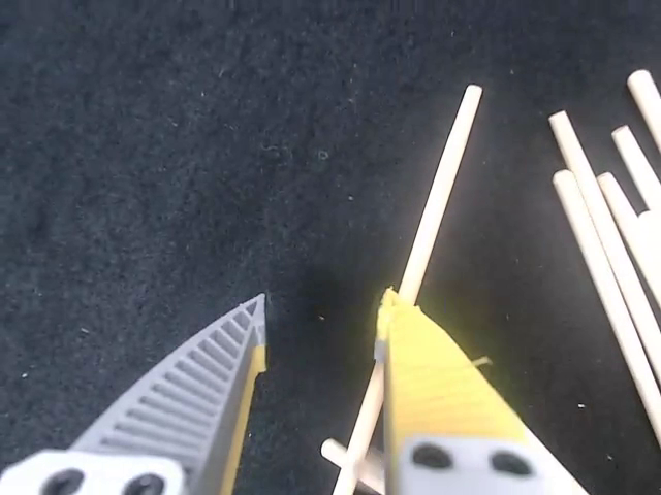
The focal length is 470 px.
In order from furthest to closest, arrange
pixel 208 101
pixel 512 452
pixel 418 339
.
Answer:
1. pixel 208 101
2. pixel 418 339
3. pixel 512 452

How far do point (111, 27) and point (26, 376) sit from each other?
10.5cm

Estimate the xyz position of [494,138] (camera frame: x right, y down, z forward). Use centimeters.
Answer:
(5.4, -3.1, 14.4)

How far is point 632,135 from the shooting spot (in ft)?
0.483

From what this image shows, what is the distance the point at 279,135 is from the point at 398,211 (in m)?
0.043

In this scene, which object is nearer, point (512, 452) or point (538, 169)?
point (512, 452)

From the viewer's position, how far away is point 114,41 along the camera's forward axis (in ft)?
0.438

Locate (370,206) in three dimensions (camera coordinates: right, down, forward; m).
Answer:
(0.016, -0.010, 0.143)

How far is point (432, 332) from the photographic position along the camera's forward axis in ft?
0.385

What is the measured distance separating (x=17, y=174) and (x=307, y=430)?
4.54 inches

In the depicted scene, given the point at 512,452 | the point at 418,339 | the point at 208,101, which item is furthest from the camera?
the point at 208,101

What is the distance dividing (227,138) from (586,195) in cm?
11.2

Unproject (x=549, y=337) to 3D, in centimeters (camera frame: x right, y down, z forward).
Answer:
(7.5, 3.1, 15.2)

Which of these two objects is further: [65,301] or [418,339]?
[65,301]

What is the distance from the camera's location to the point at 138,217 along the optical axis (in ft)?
0.454

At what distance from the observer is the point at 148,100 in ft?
0.445

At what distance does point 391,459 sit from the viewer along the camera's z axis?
8.2cm

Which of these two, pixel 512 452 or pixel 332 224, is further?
pixel 332 224

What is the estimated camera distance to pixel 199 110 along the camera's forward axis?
0.449ft

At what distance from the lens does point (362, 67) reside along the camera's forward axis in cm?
13.9

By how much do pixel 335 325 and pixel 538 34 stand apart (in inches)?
4.25

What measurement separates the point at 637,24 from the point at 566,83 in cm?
3.0

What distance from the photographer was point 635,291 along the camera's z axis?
152 millimetres
